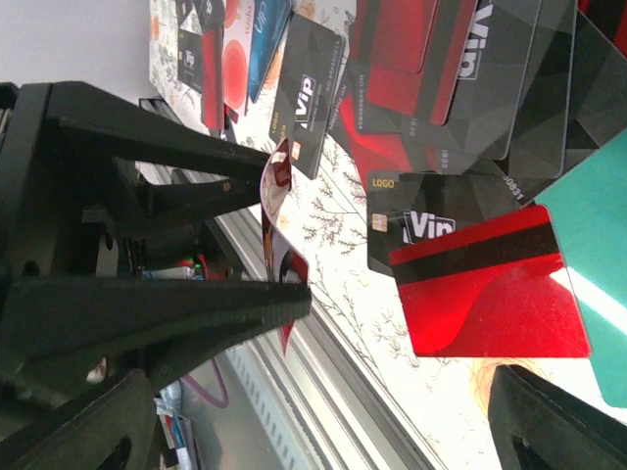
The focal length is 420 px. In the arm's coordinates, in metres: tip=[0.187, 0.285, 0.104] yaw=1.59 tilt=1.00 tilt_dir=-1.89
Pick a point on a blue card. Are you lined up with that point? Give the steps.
Blue card: at (265, 20)
Where the gripper would land, going straight down: (556, 308)
Error right in the image ≈ -0.210 m
Error up in the image ≈ 0.154 m
Image right, in the arm's axes = (cos(yaw), sin(yaw)) = (cos(1.59), sin(1.59)) = (-0.019, 1.000)
Image up, in the arm's axes = (-sin(yaw), cos(yaw)) = (-1.000, -0.019)
Move = error right × image right + error up × image up = -0.210 × (-0.019, 1.000) + 0.154 × (-1.000, -0.019) = (-0.150, -0.213) m
Target = tip + move = (0.187, 0.285) + (-0.150, -0.213) = (0.037, 0.072) m
Distance to move = √((-0.150)² + (-0.213)²) = 0.261 m
Lined up (within 0.02 m)? 0.261 ≥ 0.02, so no
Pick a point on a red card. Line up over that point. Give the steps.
Red card: at (487, 305)
Where the gripper would land, going straight down: (556, 308)
Error right in the image ≈ -0.027 m
Error up in the image ≈ -0.006 m
Image right, in the arm's axes = (cos(yaw), sin(yaw)) = (cos(1.59), sin(1.59)) = (-0.019, 1.000)
Image up, in the arm's axes = (-sin(yaw), cos(yaw)) = (-1.000, -0.019)
Move = error right × image right + error up × image up = -0.027 × (-0.019, 1.000) + (-0.006) × (-1.000, -0.019) = (0.007, -0.027) m
Target = tip + move = (0.187, 0.285) + (0.007, -0.027) = (0.194, 0.258) m
Distance to move = √(0.007² + (-0.027)²) = 0.028 m
Lined up to begin with (within 0.02 m)? 0.028 ≥ 0.02, so no
